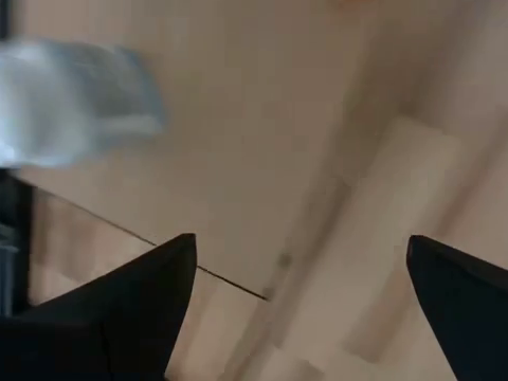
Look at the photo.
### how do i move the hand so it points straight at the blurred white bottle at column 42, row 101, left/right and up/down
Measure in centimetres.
left by 10.7, up by 4.4

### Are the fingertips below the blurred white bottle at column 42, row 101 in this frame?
yes

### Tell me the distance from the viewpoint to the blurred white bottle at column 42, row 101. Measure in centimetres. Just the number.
14.0

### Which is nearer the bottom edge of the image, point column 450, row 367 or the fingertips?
point column 450, row 367

